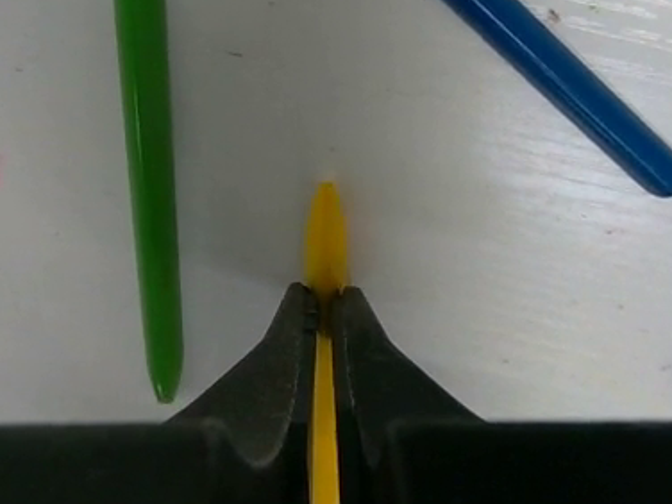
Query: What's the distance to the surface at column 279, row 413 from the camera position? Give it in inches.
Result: ~3.3 inches.
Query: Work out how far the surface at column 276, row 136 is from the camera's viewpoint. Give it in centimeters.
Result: ~13.3 centimeters.
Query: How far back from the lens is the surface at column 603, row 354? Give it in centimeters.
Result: ~15.6 centimeters.
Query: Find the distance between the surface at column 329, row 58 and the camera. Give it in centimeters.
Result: ~12.3 centimeters.
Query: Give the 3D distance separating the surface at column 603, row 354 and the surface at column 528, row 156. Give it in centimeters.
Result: ~5.3 centimeters.
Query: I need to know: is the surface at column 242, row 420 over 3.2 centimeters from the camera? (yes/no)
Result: Yes.
